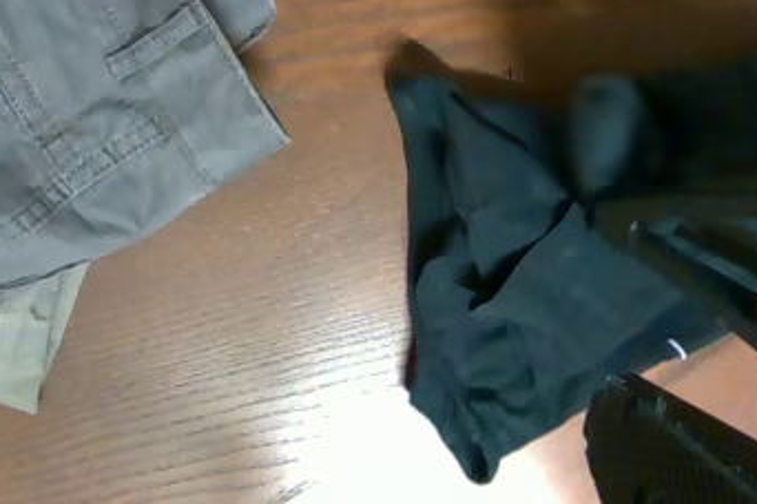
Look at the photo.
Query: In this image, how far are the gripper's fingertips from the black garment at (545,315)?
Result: around 0.278 m
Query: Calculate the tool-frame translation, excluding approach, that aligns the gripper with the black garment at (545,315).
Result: 0.125 m right, then 0.143 m down
